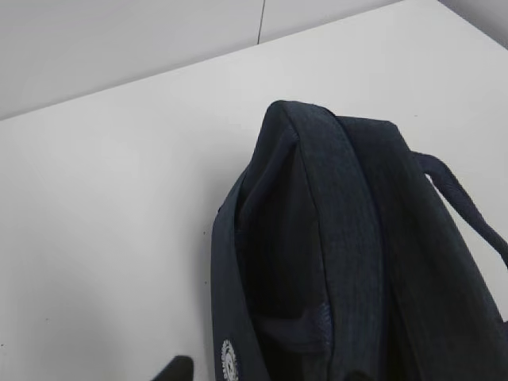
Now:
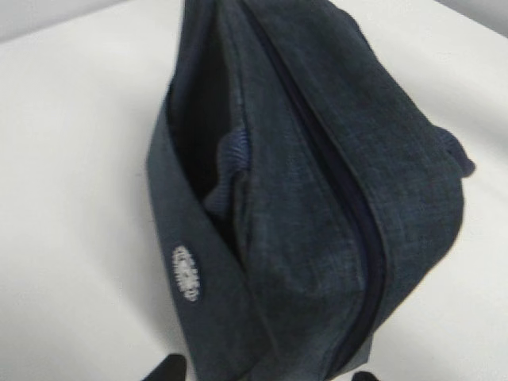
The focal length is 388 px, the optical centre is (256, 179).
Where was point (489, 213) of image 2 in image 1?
out of view
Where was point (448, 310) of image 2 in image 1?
out of view
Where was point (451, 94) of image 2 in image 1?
out of view
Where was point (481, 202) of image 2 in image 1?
out of view
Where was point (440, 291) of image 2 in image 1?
out of view
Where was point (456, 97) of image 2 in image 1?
out of view
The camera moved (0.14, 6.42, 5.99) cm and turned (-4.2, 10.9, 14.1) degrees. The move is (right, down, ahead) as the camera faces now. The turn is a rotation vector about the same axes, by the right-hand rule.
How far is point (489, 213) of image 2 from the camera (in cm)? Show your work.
Same point in image 1: out of view, so can't triangulate
Estimated depth ~ 32.4 cm
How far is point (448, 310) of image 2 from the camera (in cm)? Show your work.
Same point in image 1: out of view, so can't triangulate
Estimated depth ~ 27.9 cm
